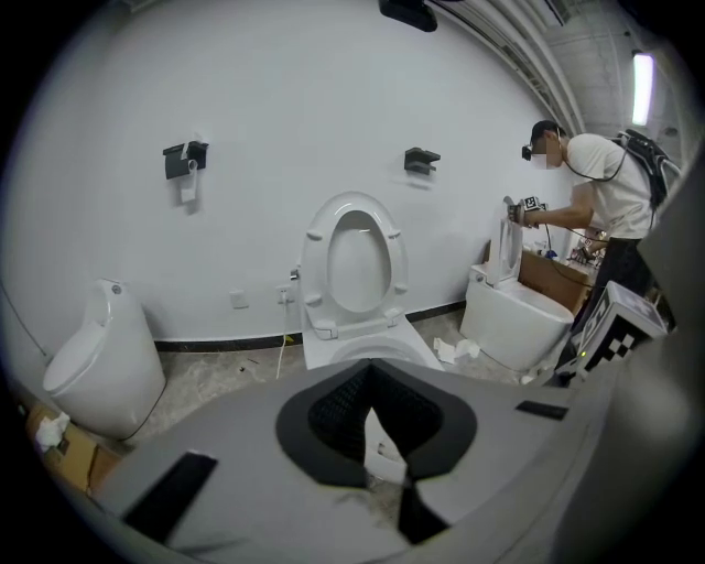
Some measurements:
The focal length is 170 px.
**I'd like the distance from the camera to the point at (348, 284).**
0.543 m

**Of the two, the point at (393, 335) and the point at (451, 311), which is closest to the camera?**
The point at (393, 335)

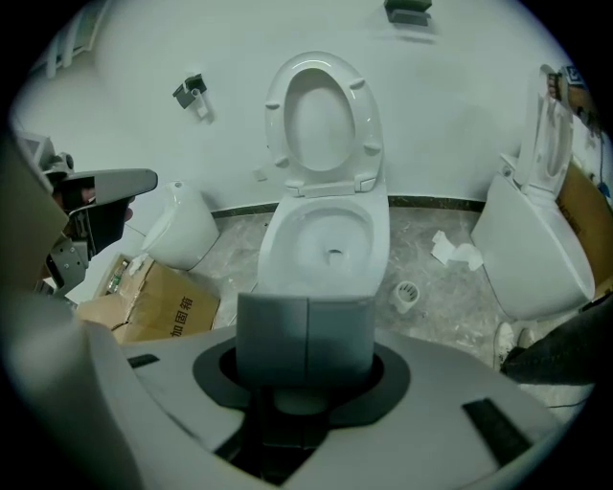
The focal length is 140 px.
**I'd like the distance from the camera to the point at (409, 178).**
0.687 m

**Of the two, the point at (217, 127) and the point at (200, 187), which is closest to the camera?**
The point at (217, 127)

